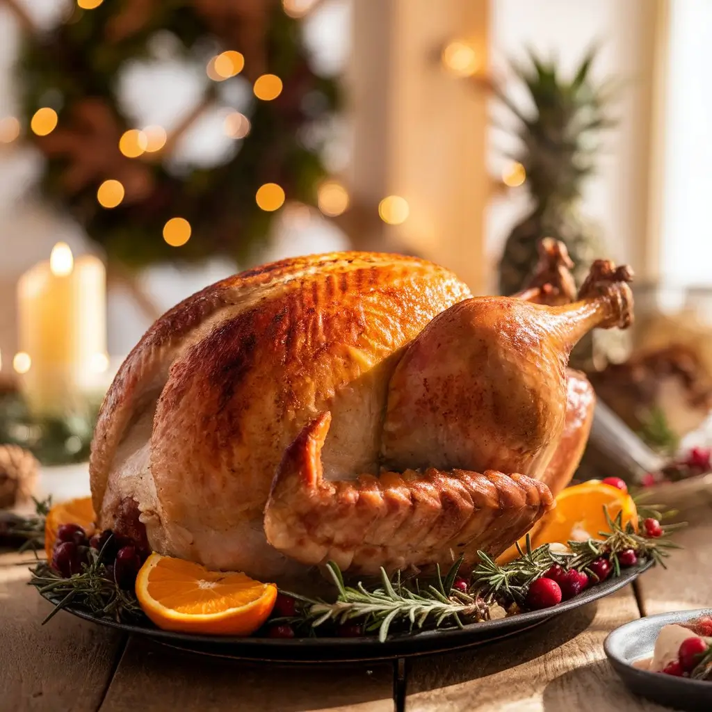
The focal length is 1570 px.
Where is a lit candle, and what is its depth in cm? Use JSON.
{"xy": [62, 330], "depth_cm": 169.3}
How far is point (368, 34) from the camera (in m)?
2.348
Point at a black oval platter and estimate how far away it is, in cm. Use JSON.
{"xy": [363, 643], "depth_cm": 86.4}
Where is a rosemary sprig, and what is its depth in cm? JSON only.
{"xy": [573, 558], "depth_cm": 97.5}
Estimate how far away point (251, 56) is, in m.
2.303
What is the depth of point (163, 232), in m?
2.333
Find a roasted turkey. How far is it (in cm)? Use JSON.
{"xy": [350, 416], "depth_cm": 94.6}
